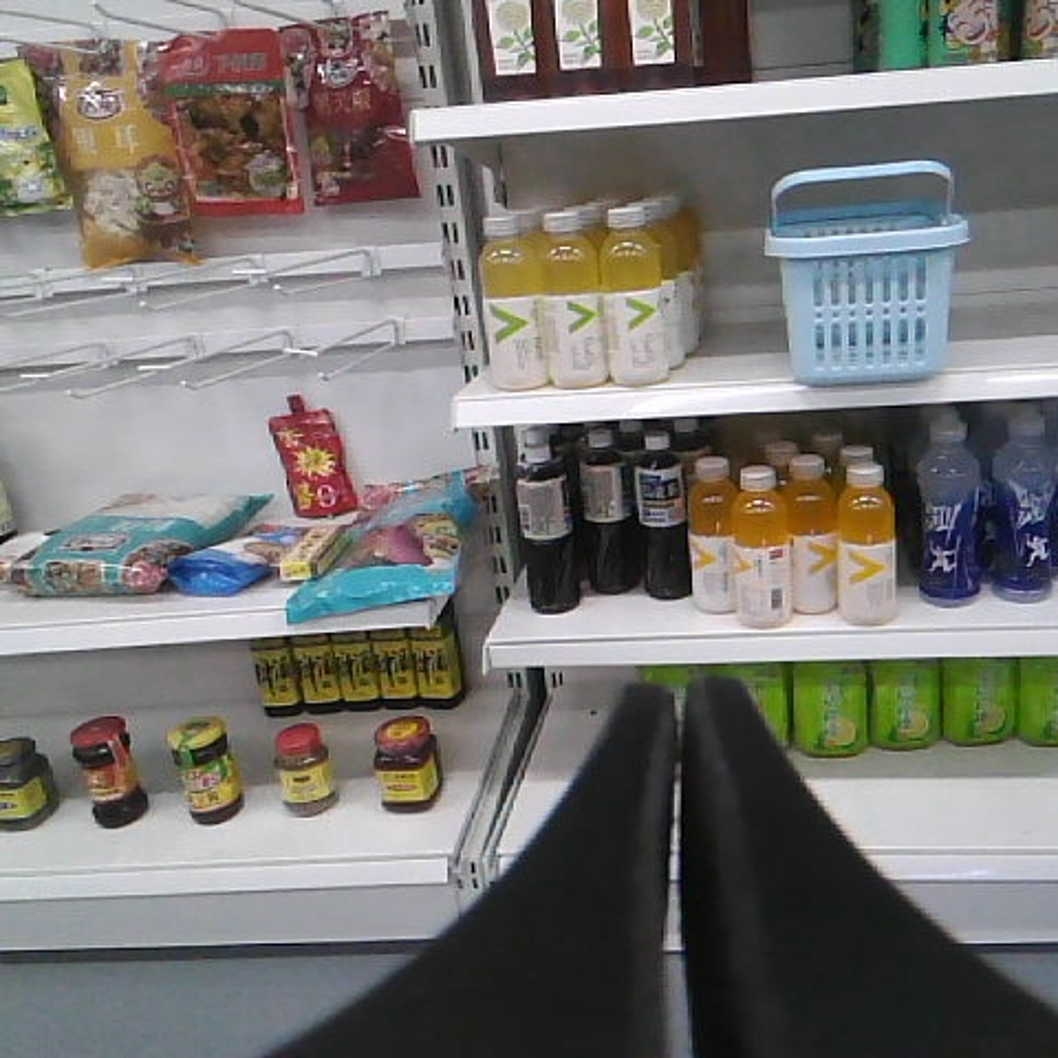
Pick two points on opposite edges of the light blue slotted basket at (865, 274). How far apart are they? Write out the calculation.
Actual size ≈ 16.5 cm
Edge pixels: (781, 282), (952, 267)
Size in the image = √((952 - 781)² + (282 - 267)²) = 172 px
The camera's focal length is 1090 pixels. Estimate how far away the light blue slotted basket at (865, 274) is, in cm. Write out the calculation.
Depth = focal length × actual size / size in the image = 1090 × 16.5 / 172 = 104.6 cm
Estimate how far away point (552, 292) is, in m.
1.142
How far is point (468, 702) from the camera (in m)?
1.647
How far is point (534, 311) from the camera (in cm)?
115.5
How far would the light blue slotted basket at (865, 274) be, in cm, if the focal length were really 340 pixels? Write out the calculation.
Depth = focal length × actual size / size in the image = 340 × 16.5 / 172 = 32.6 cm
